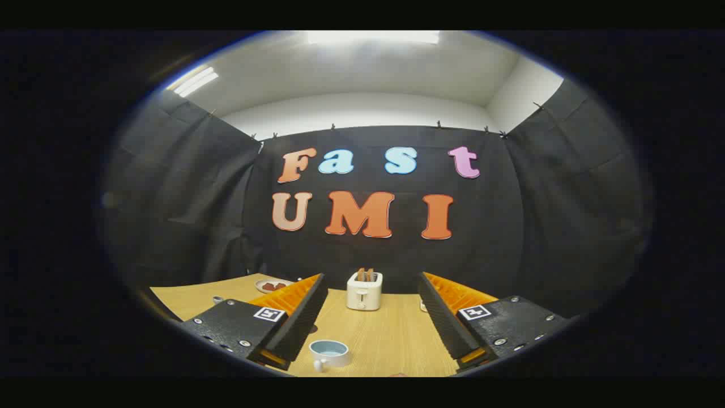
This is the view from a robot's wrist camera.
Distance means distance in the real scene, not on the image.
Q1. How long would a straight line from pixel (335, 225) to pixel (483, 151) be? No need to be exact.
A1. about 1.07 m

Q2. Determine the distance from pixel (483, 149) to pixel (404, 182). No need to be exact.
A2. about 0.59 m

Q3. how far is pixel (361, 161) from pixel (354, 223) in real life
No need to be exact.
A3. about 0.44 m

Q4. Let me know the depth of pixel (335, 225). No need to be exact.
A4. about 1.09 m

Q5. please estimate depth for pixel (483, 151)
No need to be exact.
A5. about 0.94 m

